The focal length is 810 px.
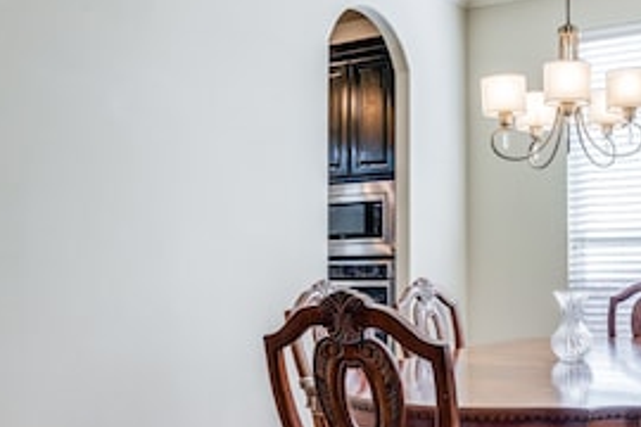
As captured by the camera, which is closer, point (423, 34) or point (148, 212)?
point (148, 212)

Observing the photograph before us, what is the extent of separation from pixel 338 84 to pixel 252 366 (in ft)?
7.15

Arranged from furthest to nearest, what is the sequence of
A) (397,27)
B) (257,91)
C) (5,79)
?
(397,27) > (257,91) > (5,79)

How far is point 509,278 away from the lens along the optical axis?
4981 mm

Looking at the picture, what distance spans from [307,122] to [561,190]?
5.55 feet

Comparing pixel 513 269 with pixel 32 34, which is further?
pixel 513 269

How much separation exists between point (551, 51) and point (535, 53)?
12 cm

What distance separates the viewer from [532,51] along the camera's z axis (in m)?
5.01

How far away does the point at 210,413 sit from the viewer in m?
3.54

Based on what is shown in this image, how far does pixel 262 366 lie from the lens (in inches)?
148

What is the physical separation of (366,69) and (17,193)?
267 centimetres

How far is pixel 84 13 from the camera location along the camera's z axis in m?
3.18

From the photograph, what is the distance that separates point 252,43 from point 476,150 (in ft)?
6.26

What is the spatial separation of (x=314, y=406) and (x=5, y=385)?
1264mm

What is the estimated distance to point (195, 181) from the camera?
11.6 ft

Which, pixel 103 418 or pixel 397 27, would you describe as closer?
pixel 103 418

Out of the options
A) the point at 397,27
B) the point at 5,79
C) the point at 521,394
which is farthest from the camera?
the point at 397,27

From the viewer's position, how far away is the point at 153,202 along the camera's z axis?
336cm

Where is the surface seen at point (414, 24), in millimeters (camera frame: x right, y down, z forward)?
(570, -1105, 4849)

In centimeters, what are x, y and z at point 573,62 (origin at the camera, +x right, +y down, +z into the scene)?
(86, -52, 270)

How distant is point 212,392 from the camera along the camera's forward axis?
3553mm

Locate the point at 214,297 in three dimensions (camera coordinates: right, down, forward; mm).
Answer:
(-430, 366, 3588)

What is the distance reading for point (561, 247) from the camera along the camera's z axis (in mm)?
4774
